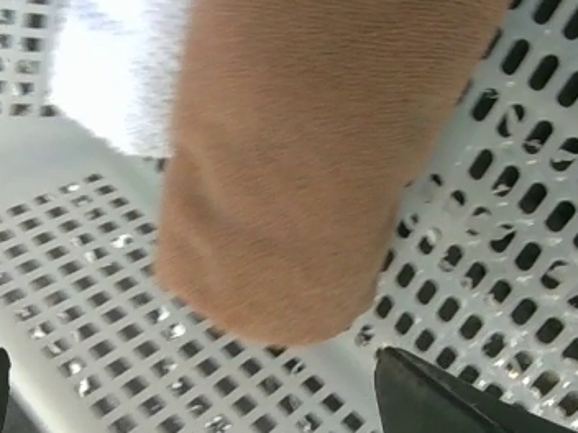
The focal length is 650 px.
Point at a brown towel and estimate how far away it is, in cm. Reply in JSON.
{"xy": [350, 0], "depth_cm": 15.0}
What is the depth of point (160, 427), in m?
0.23
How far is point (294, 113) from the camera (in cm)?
16.5
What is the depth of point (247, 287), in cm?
19.1
